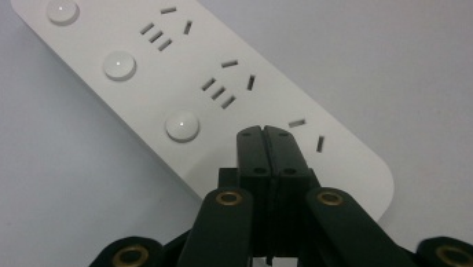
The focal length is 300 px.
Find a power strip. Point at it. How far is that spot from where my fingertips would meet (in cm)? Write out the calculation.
Where the fingertips would meet: pixel (268, 170), depth ~ 11.2 cm
Power strip: pixel (186, 83), depth ~ 13.7 cm
Forward = object depth - fingertip depth = 13.7 - 11.2 = 2.5 cm
Right of the fingertips ~ -3.6 cm
Down from the fingertips ~ -4.0 cm
Total distance = sqrt(forward**2 + right**2 + down**2) = sqrt(2.5**2 + (-3.6)**2 + (-4.0)**2) = 5.9 cm
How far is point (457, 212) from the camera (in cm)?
15.7
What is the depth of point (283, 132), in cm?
11.0
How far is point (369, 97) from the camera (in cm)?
17.2
